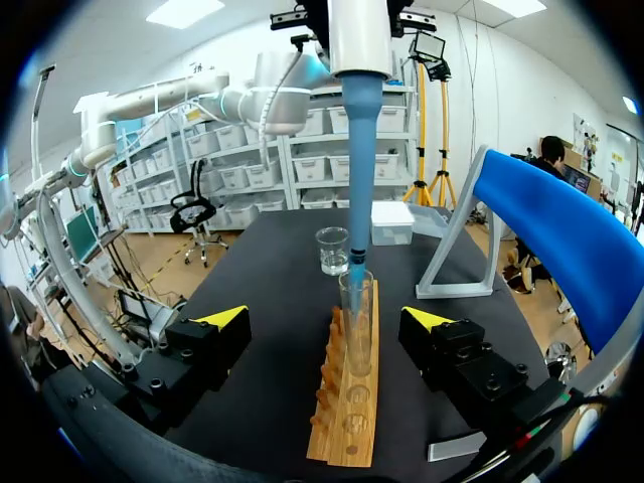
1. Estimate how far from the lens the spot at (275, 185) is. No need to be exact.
1.9 m
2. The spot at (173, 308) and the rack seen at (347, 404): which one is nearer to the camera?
the rack seen at (347, 404)
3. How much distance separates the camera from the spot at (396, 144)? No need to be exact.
2.0 m
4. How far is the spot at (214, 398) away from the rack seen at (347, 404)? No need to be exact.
0.2 m
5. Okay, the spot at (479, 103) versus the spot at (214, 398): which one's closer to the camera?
the spot at (214, 398)
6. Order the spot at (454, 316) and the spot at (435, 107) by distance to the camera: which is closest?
the spot at (454, 316)
